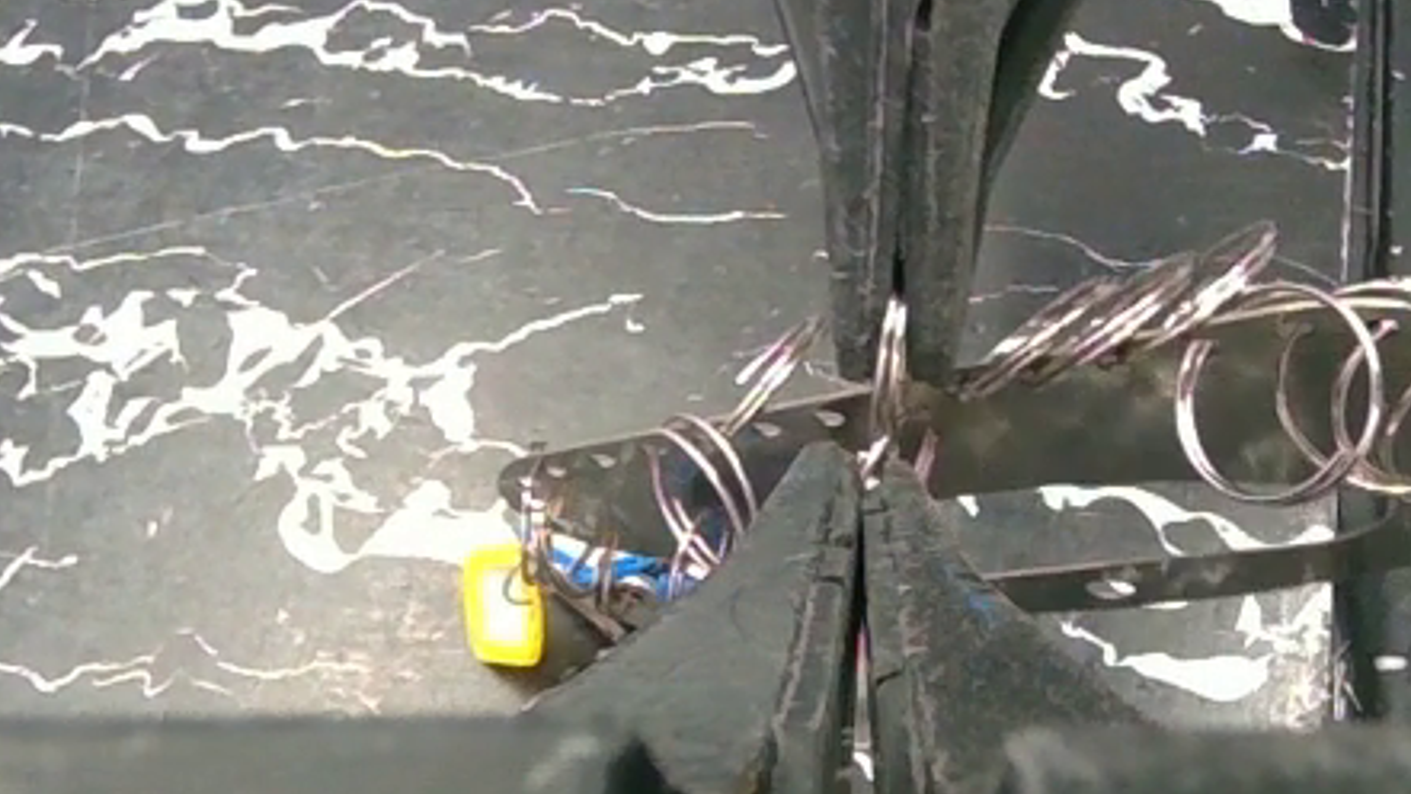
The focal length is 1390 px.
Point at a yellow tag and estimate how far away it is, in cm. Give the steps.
Location: (503, 606)
Edge pixels: (502, 545), (502, 667)
Span in pixels = 667 - 545 = 122 px
Actual span ≈ 2.3 cm
Distance = focal length × actual span / span in pixels = 1390 × 2.3 / 122 = 26.2 cm
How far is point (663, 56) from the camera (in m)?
0.36
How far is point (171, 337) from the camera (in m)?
0.32
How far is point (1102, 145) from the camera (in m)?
0.33
